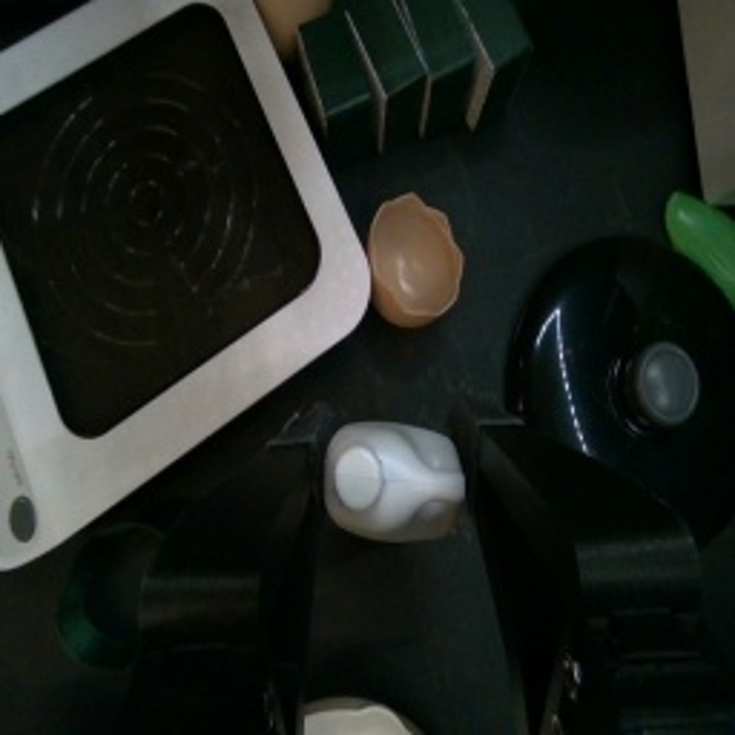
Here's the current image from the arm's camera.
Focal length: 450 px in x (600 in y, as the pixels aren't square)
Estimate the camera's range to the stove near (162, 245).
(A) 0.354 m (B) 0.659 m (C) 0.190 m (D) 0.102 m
(C) 0.190 m
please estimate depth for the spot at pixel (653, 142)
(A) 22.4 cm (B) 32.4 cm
(A) 22.4 cm
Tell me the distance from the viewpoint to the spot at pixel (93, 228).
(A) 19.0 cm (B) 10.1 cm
(A) 19.0 cm
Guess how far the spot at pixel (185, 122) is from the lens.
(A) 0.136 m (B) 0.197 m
(B) 0.197 m
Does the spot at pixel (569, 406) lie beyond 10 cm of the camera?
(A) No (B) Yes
(B) Yes
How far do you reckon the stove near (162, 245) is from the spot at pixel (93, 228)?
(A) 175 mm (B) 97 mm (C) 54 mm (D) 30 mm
(D) 30 mm
